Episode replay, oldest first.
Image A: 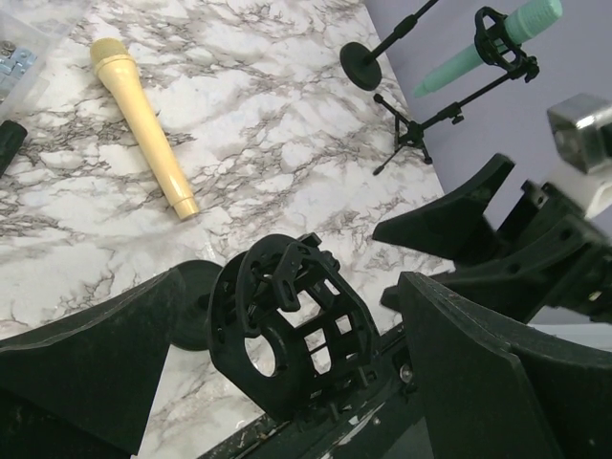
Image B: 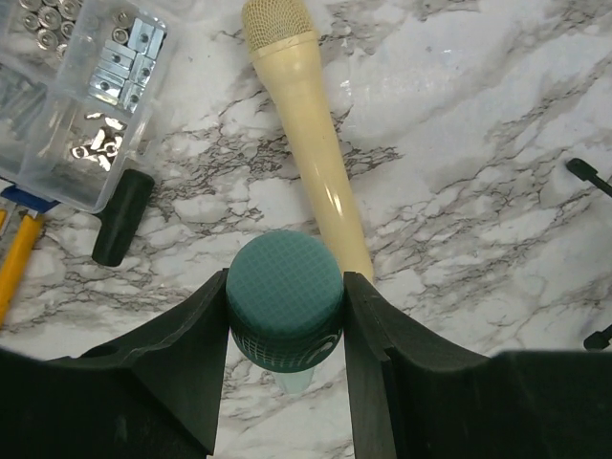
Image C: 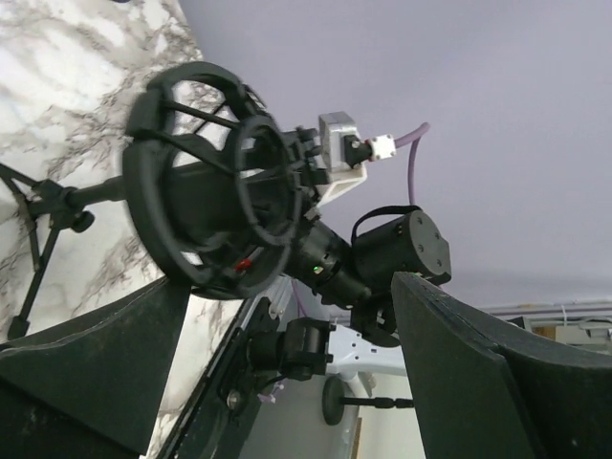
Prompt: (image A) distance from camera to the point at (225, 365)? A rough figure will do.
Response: 19cm, roughly.

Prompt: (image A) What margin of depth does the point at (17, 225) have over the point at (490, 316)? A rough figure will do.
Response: Depth difference is 28cm.

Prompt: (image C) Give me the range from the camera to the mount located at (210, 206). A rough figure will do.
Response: Its depth is about 14cm.

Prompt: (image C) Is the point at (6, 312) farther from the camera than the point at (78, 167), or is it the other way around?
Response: The point at (78, 167) is the farther one.

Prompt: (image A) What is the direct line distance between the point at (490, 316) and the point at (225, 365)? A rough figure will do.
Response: Around 13cm.

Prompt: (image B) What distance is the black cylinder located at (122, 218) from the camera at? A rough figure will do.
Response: Somewhere near 27cm.

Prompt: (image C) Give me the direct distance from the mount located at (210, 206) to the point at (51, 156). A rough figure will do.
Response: About 33cm, straight-line.

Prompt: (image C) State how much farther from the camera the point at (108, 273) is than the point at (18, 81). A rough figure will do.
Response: 6cm, approximately.

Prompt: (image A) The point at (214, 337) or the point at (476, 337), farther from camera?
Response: Probably the point at (214, 337).

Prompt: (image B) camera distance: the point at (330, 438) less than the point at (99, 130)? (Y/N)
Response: N

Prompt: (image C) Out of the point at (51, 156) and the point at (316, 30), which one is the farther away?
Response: My answer is the point at (316, 30).

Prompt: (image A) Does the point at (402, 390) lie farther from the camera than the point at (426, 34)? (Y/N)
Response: N

